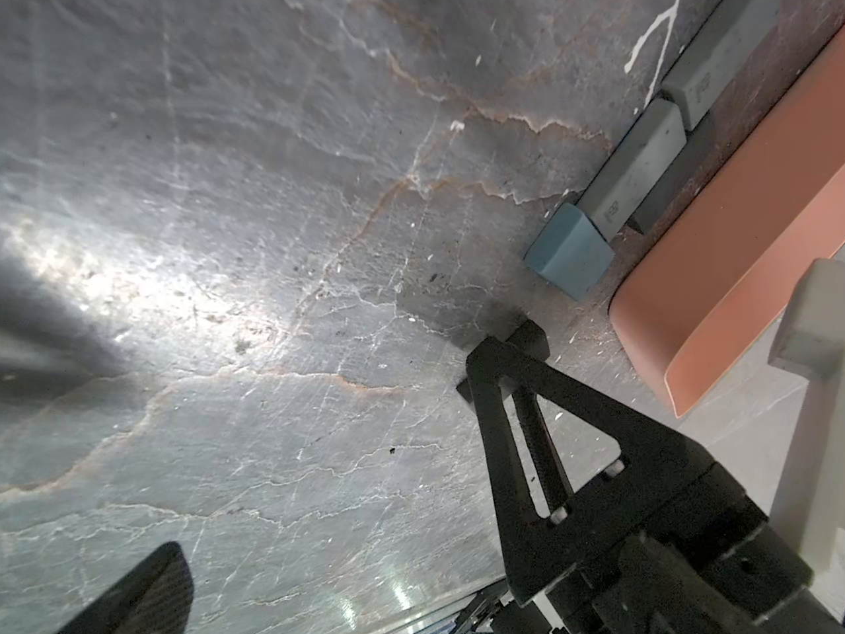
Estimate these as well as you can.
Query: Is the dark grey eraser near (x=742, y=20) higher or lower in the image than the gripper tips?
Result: higher
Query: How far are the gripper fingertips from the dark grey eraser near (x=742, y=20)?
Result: roughly 0.185 m
